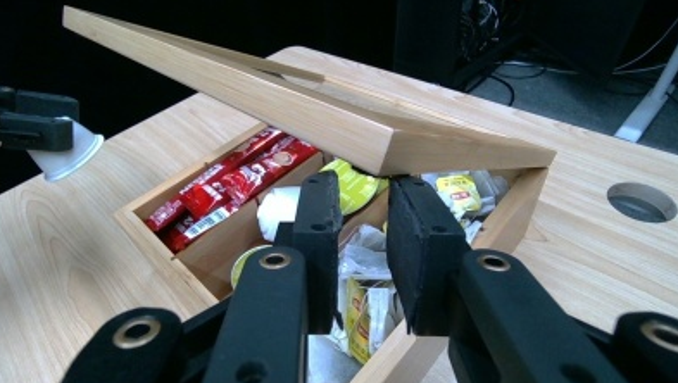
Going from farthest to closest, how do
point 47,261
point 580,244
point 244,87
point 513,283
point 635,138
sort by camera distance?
point 635,138 > point 47,261 > point 580,244 > point 244,87 > point 513,283

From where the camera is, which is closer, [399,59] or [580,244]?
[580,244]

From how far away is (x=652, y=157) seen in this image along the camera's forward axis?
36.3cm

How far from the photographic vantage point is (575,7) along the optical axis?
143.6cm

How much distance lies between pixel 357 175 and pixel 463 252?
18.9 cm

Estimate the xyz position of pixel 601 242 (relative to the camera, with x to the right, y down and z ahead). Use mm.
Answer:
(209, 41, 301)

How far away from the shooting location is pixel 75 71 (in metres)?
0.810

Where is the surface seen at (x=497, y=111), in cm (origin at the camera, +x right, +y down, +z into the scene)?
(18.6, -9.4, 44.1)

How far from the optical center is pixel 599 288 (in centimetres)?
27.3

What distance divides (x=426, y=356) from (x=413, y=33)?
4.887ft

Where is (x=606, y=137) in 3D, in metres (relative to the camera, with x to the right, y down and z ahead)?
(0.278, -0.057, 0.392)

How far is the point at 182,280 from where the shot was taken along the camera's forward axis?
0.738 ft

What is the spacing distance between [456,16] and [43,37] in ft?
4.047

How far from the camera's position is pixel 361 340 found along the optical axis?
0.193 m

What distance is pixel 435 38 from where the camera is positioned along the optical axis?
1451 mm

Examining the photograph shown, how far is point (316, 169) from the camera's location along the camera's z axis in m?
0.307

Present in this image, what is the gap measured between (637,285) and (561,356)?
293 mm

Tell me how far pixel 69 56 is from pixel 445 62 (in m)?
1.236

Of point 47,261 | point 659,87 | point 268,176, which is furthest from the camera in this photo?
point 659,87

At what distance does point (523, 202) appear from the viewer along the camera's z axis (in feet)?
0.801

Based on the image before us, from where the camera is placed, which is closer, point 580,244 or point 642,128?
point 580,244

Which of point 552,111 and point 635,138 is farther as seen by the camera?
point 552,111
